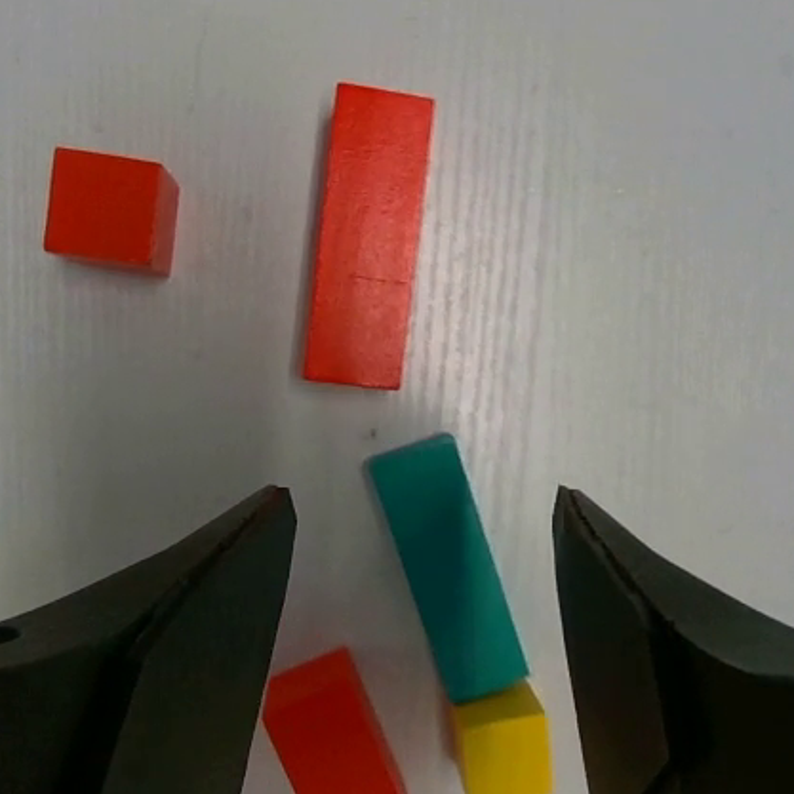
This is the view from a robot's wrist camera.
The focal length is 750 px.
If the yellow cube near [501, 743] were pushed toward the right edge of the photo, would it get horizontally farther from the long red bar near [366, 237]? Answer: Yes
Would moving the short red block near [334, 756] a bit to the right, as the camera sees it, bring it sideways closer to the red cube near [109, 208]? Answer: No
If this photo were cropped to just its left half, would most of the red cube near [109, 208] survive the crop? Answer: Yes
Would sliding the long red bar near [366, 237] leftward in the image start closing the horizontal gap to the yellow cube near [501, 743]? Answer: No
